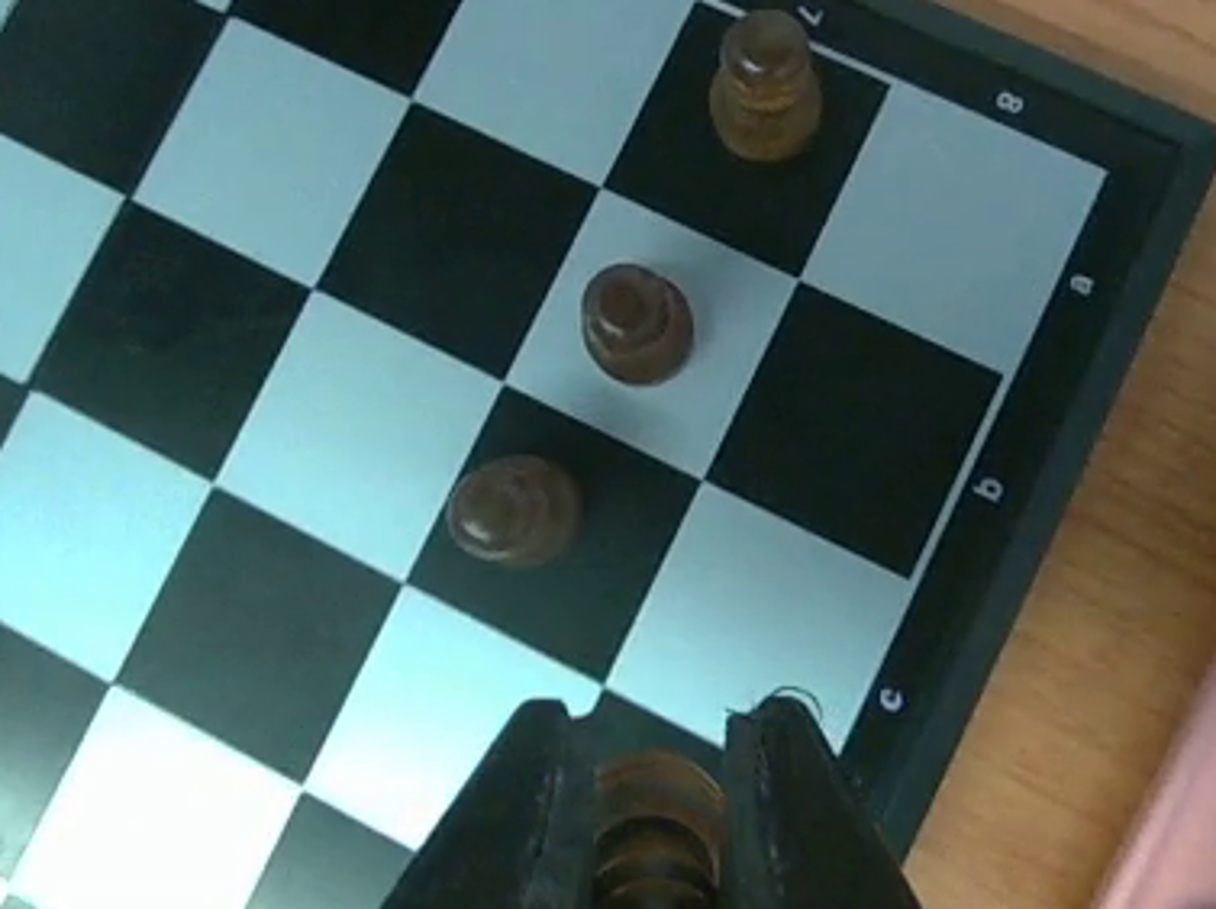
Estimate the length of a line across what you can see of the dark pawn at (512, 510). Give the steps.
Actual size ≈ 1.3 cm
Endpoints: (512, 459), (512, 565)
Apparent size = 565 - 459 = 106 px
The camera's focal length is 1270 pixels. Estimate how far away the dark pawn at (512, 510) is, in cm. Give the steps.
Depth = focal length · actual size / apparent size = 1270 · 1.3 / 106 = 15.6 cm
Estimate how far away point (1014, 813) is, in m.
0.184
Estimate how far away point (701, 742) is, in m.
0.173
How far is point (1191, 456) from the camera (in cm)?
18.9
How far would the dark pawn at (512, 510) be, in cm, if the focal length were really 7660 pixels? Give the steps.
Depth = focal length · actual size / apparent size = 7660 · 1.3 / 106 = 93.9 cm
